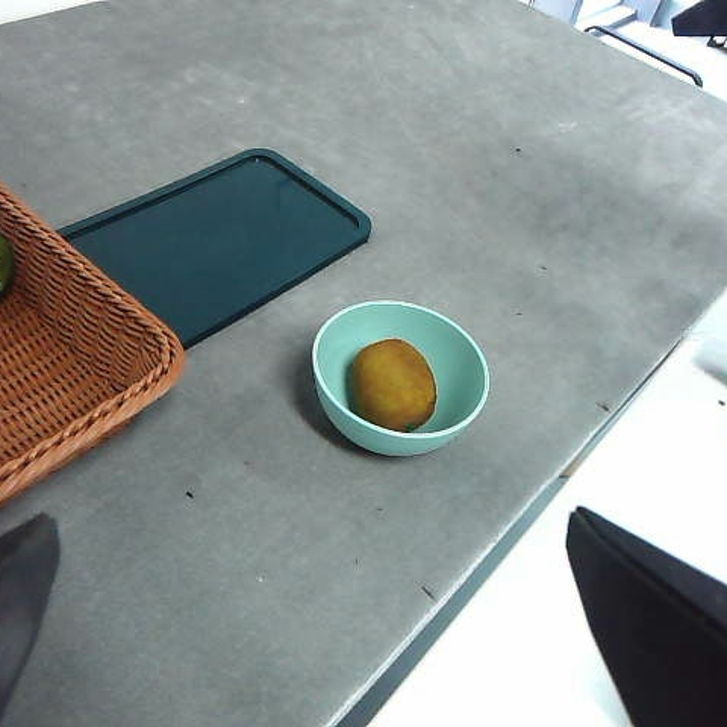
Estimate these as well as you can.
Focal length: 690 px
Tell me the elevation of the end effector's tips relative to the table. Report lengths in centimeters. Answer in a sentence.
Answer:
The tool tip's height over the table is 28.0 cm.
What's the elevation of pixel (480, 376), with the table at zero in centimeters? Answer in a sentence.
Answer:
Relative to the table, the height of pixel (480, 376) is 4.6 cm.
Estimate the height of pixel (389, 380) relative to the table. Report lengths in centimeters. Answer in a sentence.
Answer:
Pixel (389, 380) is 4.3 cm above the table.
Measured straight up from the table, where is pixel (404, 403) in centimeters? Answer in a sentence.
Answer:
Pixel (404, 403) is 3.9 cm above the table.
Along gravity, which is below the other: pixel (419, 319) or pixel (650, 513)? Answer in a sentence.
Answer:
Of pixel (419, 319) and pixel (650, 513), pixel (650, 513) is lower.
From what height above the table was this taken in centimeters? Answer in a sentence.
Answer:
The camera is 39.1 cm above the table.
